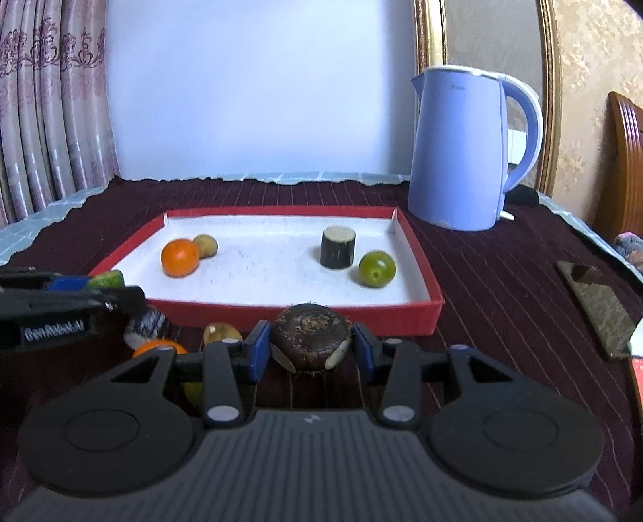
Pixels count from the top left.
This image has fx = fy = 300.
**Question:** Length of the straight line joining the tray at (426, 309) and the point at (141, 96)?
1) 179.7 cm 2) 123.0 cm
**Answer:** 2) 123.0 cm

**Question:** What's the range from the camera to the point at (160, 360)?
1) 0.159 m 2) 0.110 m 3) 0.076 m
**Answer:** 3) 0.076 m

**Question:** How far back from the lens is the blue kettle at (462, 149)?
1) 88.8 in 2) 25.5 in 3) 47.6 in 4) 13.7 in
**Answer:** 4) 13.7 in

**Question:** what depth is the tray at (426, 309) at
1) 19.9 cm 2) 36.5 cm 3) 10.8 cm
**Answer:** 1) 19.9 cm

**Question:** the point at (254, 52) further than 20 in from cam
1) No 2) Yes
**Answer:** 2) Yes

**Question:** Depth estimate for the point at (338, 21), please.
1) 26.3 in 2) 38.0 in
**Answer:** 1) 26.3 in

